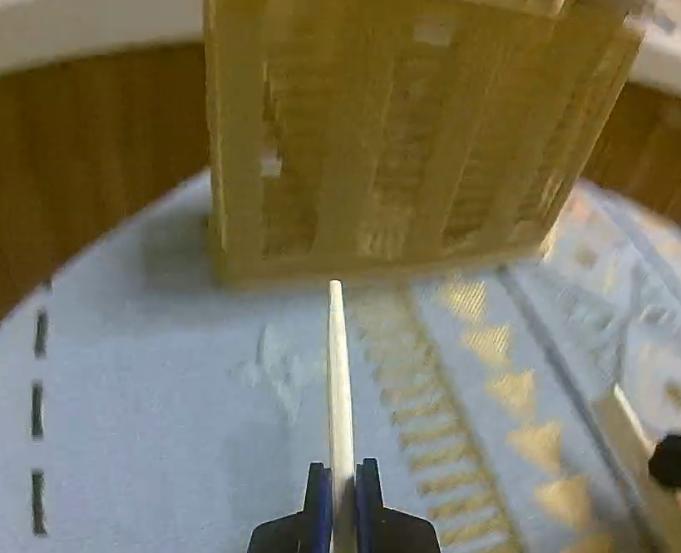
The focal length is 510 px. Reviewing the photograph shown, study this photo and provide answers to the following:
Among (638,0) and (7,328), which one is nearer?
(7,328)

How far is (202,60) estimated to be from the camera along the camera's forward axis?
0.339 metres

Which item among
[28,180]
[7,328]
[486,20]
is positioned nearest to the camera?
[486,20]

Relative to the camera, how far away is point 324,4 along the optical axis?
14.9cm

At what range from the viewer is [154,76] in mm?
336

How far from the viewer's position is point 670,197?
27.55 inches

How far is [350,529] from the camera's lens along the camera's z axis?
111 millimetres

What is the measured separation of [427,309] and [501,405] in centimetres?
6.0

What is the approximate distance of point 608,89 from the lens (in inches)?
8.14

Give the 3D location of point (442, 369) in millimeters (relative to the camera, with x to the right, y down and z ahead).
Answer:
(46, 41, 224)

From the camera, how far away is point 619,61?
194mm

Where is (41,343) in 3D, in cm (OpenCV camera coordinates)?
(-13.9, 2.6, 20.8)

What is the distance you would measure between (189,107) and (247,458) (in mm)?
280

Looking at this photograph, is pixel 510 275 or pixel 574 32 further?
pixel 510 275

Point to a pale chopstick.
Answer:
[341, 385]

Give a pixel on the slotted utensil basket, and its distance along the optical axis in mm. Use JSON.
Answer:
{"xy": [406, 135], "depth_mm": 199}

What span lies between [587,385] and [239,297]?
17.4cm

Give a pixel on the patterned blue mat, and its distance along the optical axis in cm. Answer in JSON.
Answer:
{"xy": [147, 434], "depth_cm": 18.5}

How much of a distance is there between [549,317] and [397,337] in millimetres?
88

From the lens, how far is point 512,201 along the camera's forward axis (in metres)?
0.246
